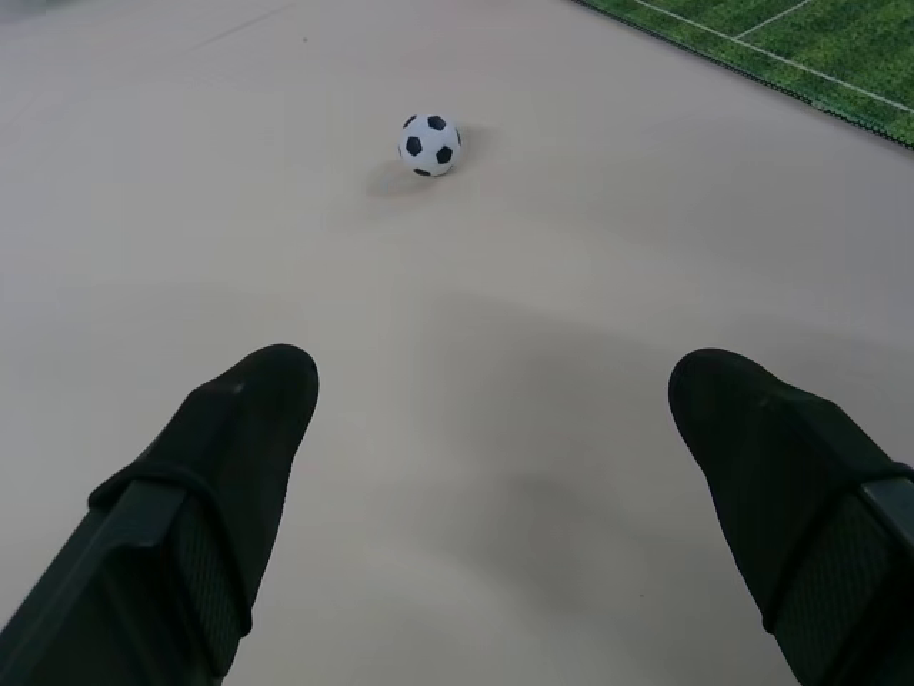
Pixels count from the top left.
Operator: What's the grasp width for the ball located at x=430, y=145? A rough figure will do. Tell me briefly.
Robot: The real width of the ball located at x=430, y=145 is roughly 1 in.
